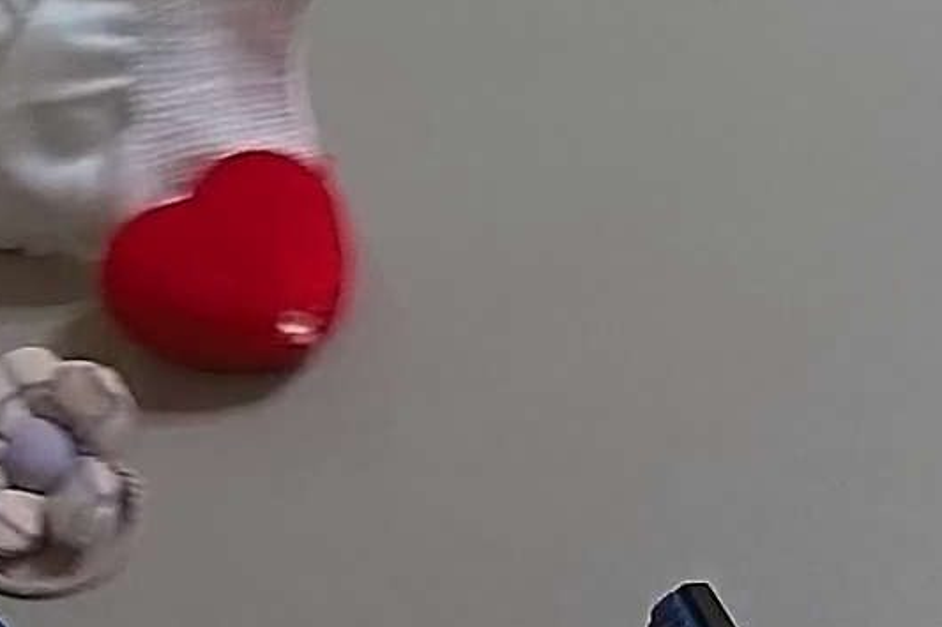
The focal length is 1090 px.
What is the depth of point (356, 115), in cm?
24.4
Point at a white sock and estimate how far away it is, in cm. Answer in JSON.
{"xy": [170, 69], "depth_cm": 20.2}
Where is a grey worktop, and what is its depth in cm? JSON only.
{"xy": [771, 246], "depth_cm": 19.1}
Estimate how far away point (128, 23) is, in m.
0.20
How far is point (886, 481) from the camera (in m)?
0.16
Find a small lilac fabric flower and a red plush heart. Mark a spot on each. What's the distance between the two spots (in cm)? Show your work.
Small lilac fabric flower: at (37, 484), depth ≈ 18.2 cm
Red plush heart: at (227, 264), depth ≈ 19.2 cm
Gap in the image plane ≈ 5.0 cm
Depth gap = 19.2 − 18.2 = 1.0 cm
Distance = √(gap in the image plane² + depth gap²) = √(5.0² + 1.0²) = 5.1 cm
